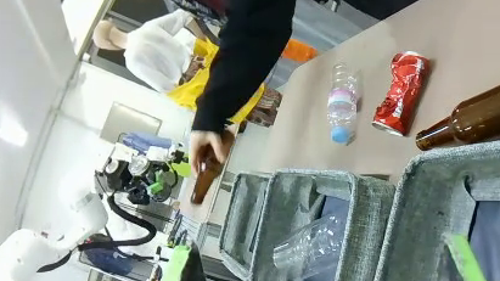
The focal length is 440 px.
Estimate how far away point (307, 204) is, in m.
0.800
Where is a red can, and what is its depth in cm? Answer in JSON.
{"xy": [393, 117], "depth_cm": 63.3}
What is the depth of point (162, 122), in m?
5.729
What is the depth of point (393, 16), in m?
0.827
